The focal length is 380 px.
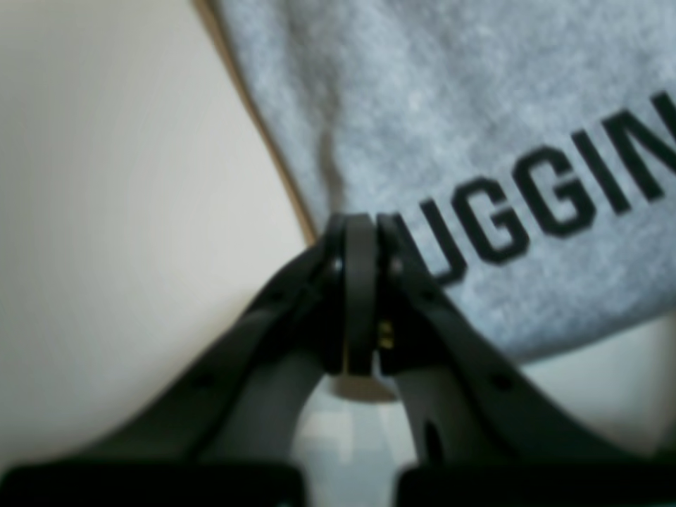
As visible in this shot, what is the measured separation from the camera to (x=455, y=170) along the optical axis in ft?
0.513

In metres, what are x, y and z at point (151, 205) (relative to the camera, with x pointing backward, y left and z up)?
(-0.180, 0.085, 0.022)

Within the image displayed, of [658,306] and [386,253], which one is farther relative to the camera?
[658,306]

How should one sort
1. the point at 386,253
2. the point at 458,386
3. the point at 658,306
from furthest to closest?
the point at 658,306 → the point at 386,253 → the point at 458,386

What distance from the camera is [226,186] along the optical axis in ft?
0.584

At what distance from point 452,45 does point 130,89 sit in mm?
151

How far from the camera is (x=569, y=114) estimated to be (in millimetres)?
157

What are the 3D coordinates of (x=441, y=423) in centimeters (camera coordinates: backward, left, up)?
(-7.2, -2.0, -3.3)

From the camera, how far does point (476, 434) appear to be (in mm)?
57

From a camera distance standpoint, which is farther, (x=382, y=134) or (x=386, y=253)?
(x=382, y=134)

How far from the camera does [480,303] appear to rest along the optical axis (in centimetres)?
14.3

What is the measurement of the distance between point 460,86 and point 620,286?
0.345 feet

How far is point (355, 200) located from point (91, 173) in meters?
0.126

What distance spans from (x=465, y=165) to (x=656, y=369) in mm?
113

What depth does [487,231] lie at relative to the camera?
0.149 metres

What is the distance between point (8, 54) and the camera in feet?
0.647

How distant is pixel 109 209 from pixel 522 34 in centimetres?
20.1

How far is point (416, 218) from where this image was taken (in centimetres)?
15.1

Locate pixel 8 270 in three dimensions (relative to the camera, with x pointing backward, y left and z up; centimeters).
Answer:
(-18.3, 15.3, -0.8)

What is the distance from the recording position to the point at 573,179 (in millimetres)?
152

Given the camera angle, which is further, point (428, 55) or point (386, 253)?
point (428, 55)

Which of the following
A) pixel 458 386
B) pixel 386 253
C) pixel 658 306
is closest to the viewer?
pixel 458 386

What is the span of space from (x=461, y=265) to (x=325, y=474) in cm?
10.1
